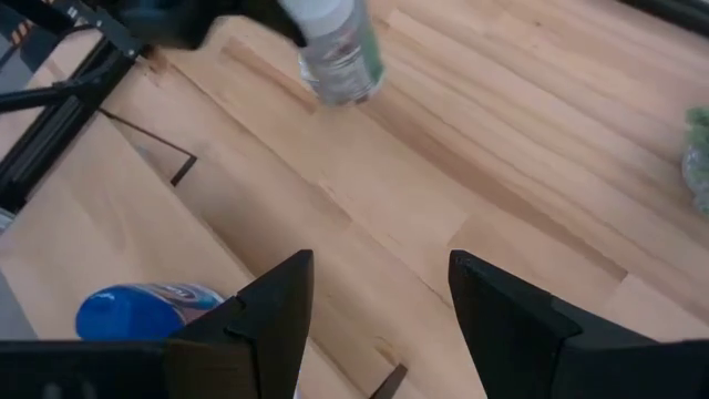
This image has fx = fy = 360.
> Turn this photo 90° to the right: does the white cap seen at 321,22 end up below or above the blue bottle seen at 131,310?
below
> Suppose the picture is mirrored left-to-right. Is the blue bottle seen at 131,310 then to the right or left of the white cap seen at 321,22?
right
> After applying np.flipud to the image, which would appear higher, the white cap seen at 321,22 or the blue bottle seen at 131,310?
the blue bottle
